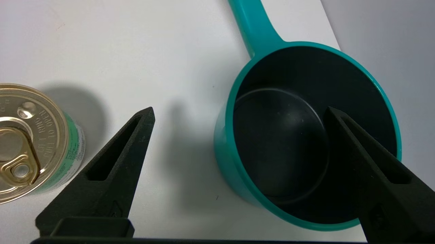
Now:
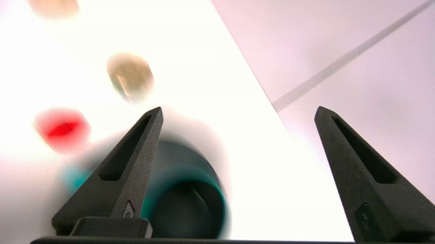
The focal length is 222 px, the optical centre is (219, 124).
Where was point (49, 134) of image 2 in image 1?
out of view
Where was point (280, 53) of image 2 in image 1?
out of view
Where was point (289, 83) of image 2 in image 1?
out of view
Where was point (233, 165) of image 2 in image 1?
out of view
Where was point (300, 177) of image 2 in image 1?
out of view
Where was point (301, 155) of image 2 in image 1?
out of view
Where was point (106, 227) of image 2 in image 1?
on the gripper
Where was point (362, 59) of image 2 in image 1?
out of view
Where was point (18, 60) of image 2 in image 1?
out of view
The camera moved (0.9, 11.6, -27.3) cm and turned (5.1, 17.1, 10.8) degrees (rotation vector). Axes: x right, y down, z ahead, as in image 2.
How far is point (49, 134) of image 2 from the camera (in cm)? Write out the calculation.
Same point in image 1: out of view, so can't triangulate
Depth ≈ 31.1 cm
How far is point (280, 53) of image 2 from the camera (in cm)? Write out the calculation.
Same point in image 1: out of view, so can't triangulate
Depth ≈ 49.4 cm
